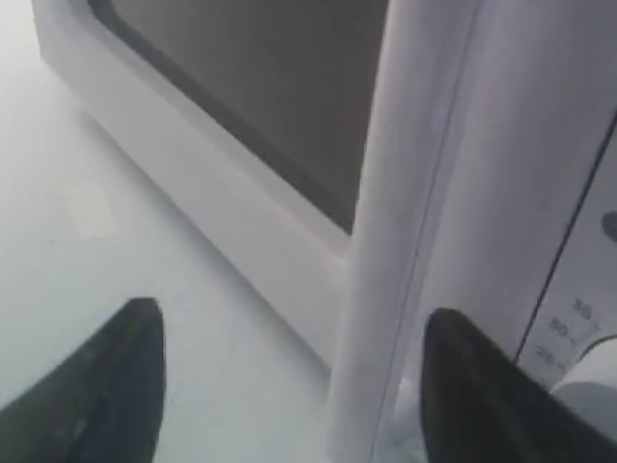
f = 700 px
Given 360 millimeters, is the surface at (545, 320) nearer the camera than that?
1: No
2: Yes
2: Yes
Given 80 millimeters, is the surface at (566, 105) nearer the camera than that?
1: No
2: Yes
1: No
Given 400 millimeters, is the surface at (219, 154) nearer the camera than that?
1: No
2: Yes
2: Yes
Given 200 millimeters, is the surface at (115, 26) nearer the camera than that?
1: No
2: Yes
1: No
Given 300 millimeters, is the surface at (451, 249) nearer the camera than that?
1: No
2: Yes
2: Yes
